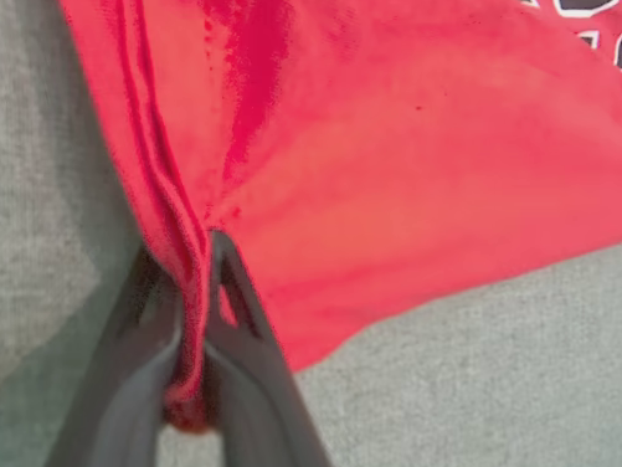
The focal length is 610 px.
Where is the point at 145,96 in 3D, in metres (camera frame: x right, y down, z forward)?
(-0.026, -0.022, 0.094)

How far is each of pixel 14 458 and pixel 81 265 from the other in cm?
3.0

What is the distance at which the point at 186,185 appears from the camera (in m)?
0.098

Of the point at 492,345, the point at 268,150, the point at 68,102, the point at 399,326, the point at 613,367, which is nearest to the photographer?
the point at 68,102

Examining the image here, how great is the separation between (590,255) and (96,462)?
214 millimetres

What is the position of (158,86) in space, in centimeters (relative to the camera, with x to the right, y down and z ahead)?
(-2.5, -2.4, 9.6)

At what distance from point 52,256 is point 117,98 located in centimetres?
2.7

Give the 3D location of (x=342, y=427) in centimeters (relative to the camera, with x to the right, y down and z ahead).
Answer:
(0.6, 4.2, 13.7)

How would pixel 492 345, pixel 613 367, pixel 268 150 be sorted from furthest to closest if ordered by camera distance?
pixel 613 367 > pixel 492 345 > pixel 268 150

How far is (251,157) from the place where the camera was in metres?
0.111

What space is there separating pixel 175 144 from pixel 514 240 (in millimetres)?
122

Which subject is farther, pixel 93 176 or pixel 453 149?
pixel 453 149

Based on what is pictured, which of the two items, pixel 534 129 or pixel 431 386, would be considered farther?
pixel 534 129

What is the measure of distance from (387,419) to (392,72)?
0.261ft

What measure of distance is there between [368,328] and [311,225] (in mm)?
31

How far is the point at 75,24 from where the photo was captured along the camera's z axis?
8.7cm

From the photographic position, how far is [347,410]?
138 millimetres

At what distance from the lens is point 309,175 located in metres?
0.125

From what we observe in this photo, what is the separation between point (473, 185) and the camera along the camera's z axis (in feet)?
0.568

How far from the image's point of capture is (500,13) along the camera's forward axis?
174 millimetres

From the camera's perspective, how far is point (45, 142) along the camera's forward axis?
0.279 ft

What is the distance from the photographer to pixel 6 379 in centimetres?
8.1

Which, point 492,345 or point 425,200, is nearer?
point 425,200
